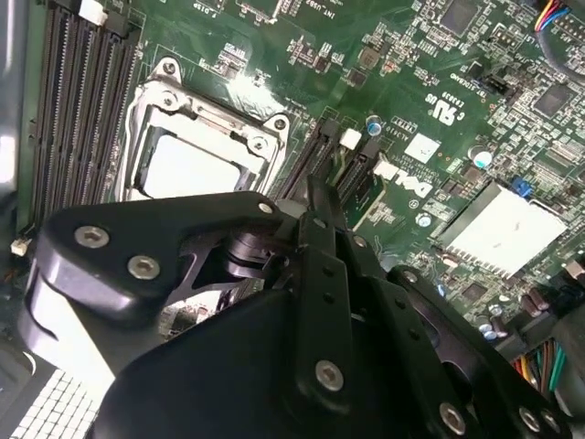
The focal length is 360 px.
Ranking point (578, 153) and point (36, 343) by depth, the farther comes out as point (578, 153).
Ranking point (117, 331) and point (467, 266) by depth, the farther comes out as point (467, 266).
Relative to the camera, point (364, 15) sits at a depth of 0.147 metres.
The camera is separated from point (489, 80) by 0.154 metres.
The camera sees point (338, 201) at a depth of 0.155 metres.
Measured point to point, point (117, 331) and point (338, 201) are 0.105 metres apart.
